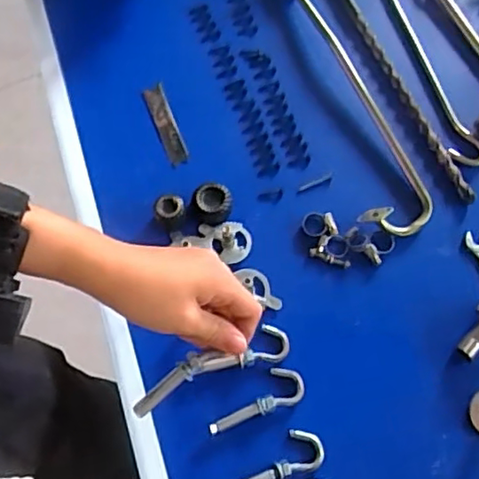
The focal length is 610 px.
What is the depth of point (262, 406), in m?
0.510
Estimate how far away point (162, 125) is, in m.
0.643
